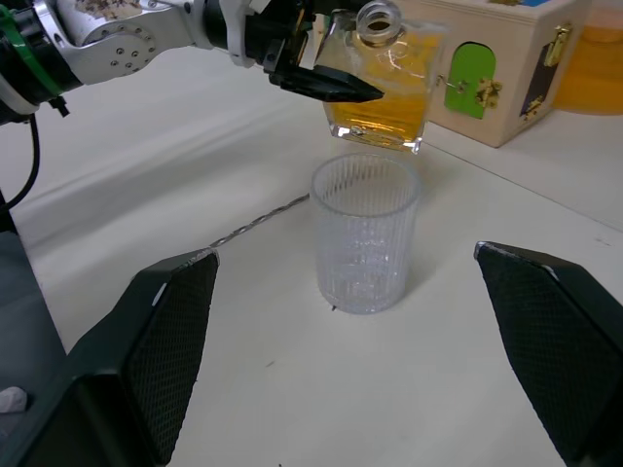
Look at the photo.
Where along the depth axis is the surface at (406, 257), counting from the camera in cm?
=> Approximately 25.5 cm
What's farther from the viewpoint: the surface at (111, 21) or the surface at (527, 266)?
=> The surface at (111, 21)
how about the square bottle seen at (384, 88), is it farther than 64 cm from the camera
=> Nope
At what distance from the camera does the surface at (529, 48) appear in cm?
=> Approximately 34.7 cm
Which is further into the scene, the surface at (548, 357) or the surface at (35, 100)?
=> The surface at (35, 100)
Where along the depth axis is the surface at (458, 201), counting from the camera in cm?
=> Approximately 35.6 cm
